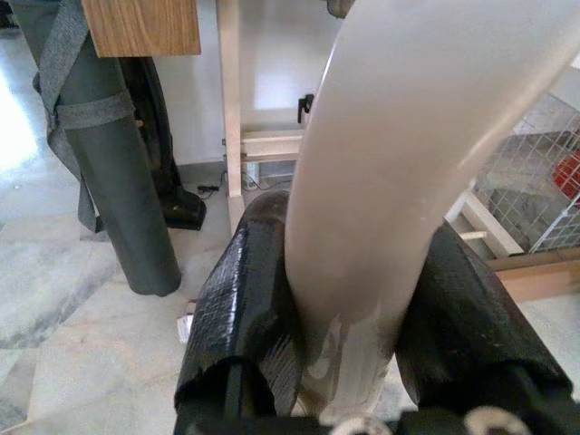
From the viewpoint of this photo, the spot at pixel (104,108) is 60 cm away.
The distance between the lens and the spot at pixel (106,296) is 92 cm.
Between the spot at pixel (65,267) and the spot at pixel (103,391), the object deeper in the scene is the spot at pixel (65,267).
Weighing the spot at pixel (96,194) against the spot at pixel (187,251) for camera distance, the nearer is the spot at pixel (96,194).
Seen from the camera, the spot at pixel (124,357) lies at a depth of 81 cm.
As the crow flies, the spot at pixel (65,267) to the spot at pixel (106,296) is 16 cm.
